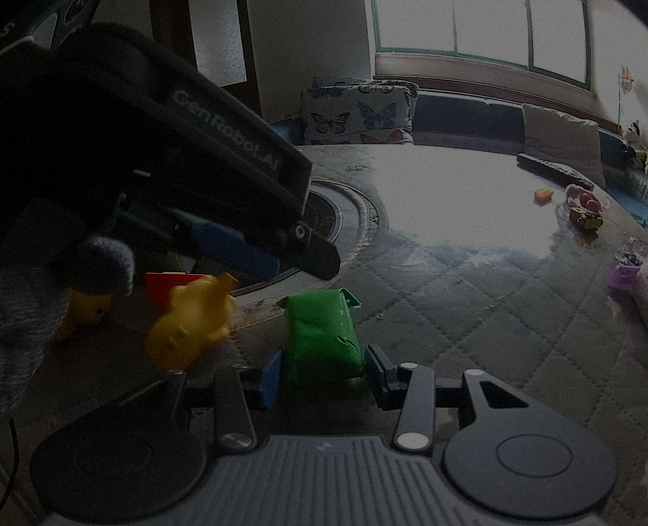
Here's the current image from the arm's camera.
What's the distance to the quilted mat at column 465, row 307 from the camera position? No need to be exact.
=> The depth is 20 cm.
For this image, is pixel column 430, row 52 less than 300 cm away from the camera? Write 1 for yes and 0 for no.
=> 1
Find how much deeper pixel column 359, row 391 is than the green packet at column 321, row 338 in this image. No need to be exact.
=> Estimated 3 cm.
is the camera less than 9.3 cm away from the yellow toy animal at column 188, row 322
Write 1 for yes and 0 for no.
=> 0
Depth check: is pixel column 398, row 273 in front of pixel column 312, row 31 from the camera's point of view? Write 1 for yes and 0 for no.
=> 1
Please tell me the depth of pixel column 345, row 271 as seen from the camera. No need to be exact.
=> 25 cm from the camera.
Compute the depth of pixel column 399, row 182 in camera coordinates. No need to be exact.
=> That's 39 cm.
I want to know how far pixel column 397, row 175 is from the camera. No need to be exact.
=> The camera is 41 cm from pixel column 397, row 175.
